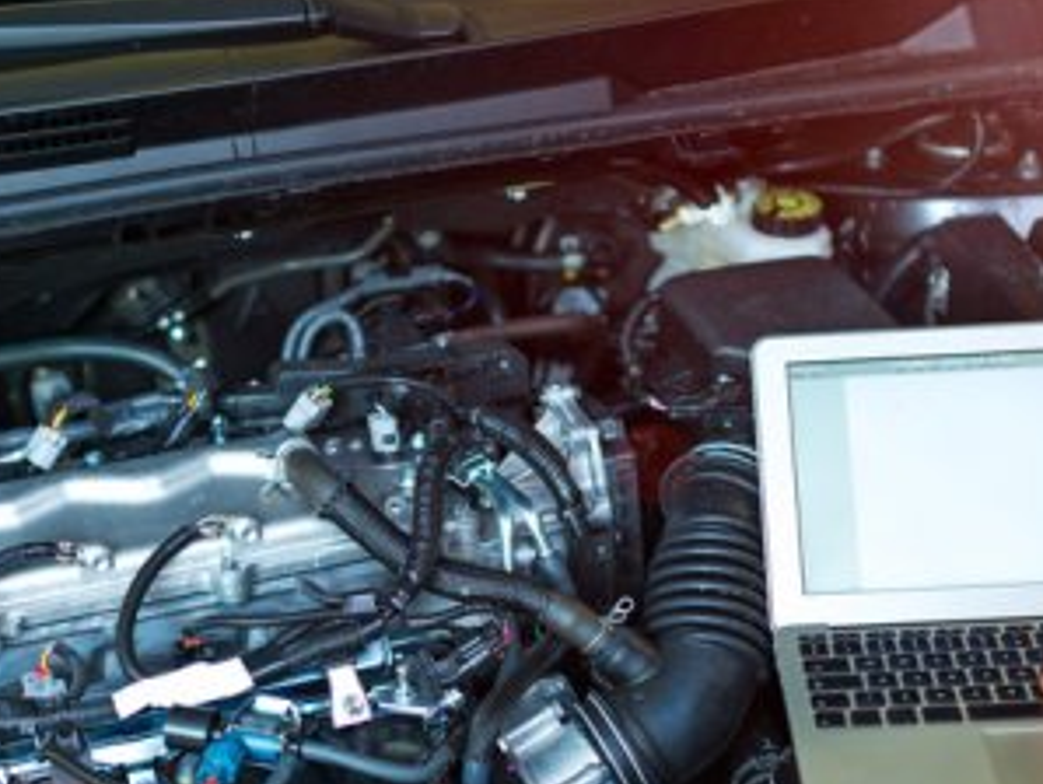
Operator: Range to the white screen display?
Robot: 1.87m
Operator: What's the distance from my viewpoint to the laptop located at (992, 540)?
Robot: 1.86m
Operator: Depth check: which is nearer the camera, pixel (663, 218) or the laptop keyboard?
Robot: the laptop keyboard
